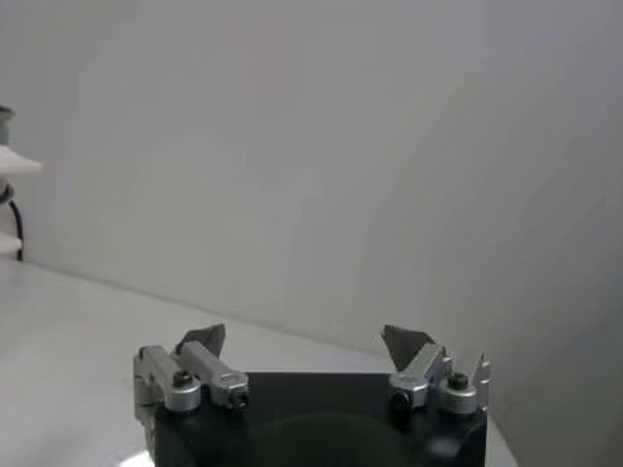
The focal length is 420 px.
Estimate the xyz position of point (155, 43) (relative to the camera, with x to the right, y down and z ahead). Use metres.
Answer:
(-0.199, -0.240, 0.514)

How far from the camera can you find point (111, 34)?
20.34 inches

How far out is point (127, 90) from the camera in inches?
20.73

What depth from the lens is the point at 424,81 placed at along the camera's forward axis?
49.6 centimetres

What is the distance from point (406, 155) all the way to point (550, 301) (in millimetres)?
257

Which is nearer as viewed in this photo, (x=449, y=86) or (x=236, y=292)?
(x=449, y=86)

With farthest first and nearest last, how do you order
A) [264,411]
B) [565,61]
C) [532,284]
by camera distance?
[532,284] → [565,61] → [264,411]

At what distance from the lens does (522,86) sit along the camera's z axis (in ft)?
1.606

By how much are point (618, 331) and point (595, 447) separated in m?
0.165

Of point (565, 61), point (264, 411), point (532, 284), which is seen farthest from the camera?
point (532, 284)

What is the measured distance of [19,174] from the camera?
27.5 centimetres

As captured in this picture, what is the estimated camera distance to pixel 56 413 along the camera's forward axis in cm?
31.9

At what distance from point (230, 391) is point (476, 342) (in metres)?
0.486

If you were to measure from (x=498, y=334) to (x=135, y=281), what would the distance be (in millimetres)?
494

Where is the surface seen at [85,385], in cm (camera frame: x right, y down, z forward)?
(-20.3, 13.6, 35.9)

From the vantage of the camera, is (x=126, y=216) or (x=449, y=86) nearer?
(x=449, y=86)

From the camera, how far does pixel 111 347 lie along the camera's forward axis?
425 mm

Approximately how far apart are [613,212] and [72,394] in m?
0.607

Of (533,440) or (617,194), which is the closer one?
(617,194)

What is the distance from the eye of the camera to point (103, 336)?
44.0cm

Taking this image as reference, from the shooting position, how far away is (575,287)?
0.529 m

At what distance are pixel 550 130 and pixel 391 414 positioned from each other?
46.6 cm

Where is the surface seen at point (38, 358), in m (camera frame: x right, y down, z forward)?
(-0.260, 0.119, 0.377)
